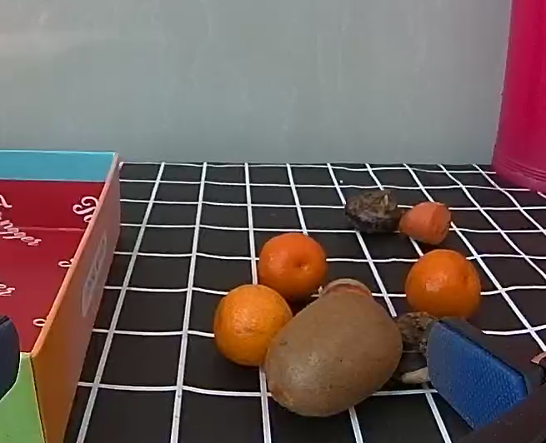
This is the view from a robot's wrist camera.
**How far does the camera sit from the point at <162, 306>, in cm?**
35.0 centimetres

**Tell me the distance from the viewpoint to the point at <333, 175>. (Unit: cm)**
58.3 centimetres

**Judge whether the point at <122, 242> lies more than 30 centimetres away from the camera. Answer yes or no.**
yes

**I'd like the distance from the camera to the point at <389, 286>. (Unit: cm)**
38.9 centimetres

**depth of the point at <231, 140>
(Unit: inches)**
24.8 inches

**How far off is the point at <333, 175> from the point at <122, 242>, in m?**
0.232 metres

